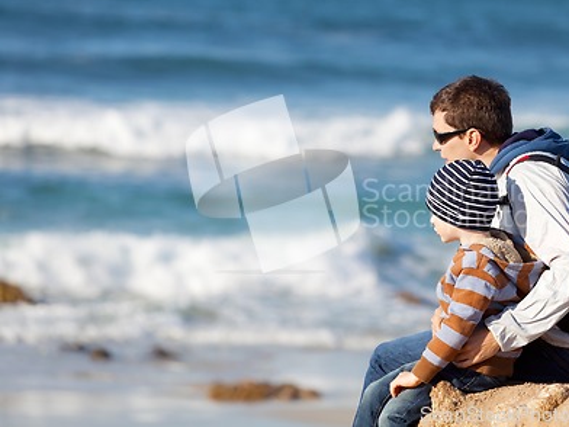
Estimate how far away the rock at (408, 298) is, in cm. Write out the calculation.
Opposite edges: (395, 294), (422, 300)
True size ≈ 23.5 cm
Size in the image = √((422 - 395)² + (300 - 294)²) = 28 px
Focal length ≈ 2520 px
Distance from the camera = focal length × true size / size in the image = 2520 × 23.5 / 28 = 2115.0 cm
